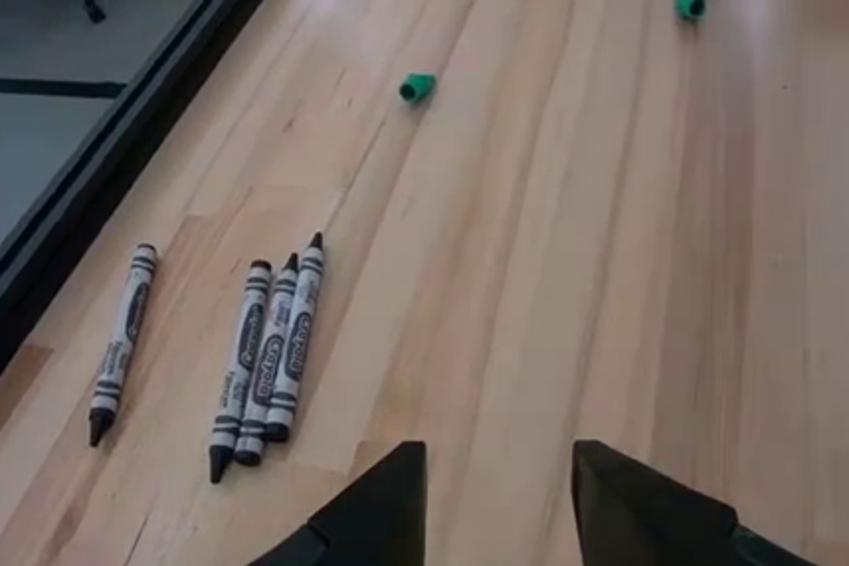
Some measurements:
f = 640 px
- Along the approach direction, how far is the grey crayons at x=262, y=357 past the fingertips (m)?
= 0.118
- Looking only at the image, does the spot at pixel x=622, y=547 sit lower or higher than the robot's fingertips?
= lower
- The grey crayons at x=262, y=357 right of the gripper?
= no
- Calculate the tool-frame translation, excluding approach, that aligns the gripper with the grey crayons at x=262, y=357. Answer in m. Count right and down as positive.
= [-0.079, 0.021]
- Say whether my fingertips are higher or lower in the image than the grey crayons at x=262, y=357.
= lower
